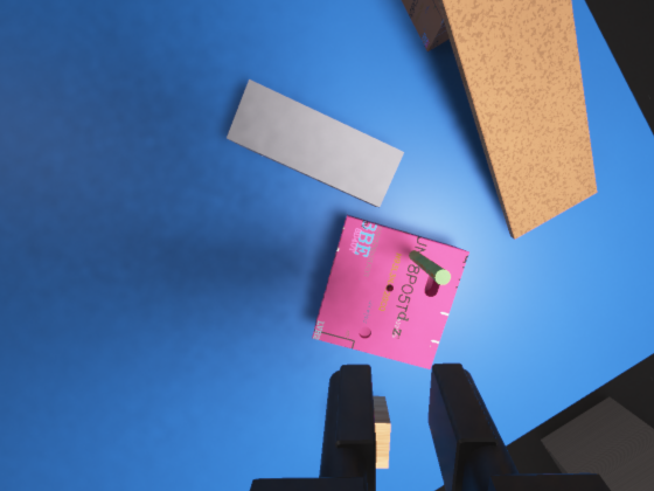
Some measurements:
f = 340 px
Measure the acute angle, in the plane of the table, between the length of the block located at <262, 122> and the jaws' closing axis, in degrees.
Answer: About 24 deg.
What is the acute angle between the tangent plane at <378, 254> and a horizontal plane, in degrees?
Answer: About 0 deg.
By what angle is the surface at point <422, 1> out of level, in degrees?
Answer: About 90 deg.
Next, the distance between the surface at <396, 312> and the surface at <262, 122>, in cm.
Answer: About 13 cm.
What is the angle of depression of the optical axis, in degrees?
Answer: About 82 deg.
